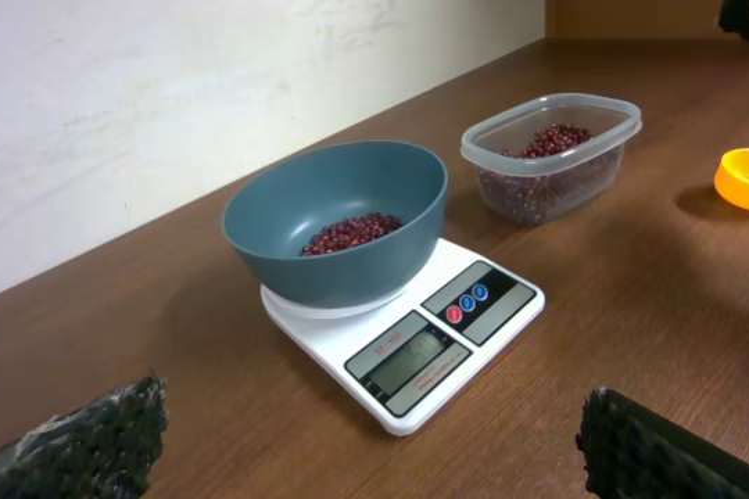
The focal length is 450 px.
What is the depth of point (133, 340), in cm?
39.9
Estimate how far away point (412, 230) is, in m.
0.281
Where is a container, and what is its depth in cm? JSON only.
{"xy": [533, 189], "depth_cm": 39.0}
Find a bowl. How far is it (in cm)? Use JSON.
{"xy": [347, 180], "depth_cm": 41.0}
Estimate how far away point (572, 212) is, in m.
0.431
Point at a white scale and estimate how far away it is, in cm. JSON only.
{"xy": [402, 347], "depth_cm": 30.6}
